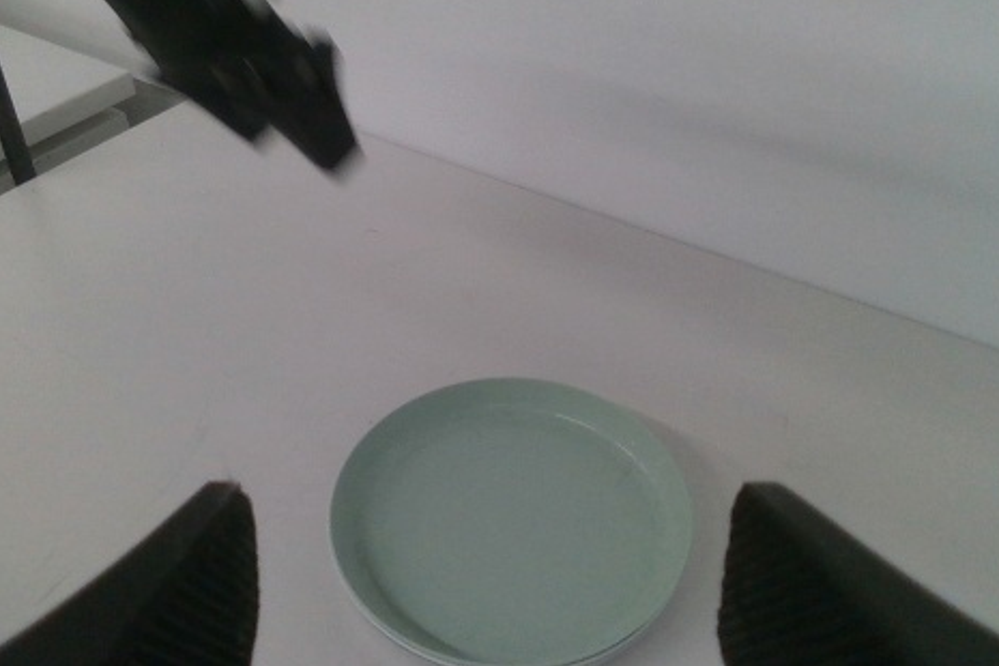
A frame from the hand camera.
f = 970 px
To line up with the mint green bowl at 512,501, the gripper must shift right.
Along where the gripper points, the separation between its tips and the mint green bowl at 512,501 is 14 inches.
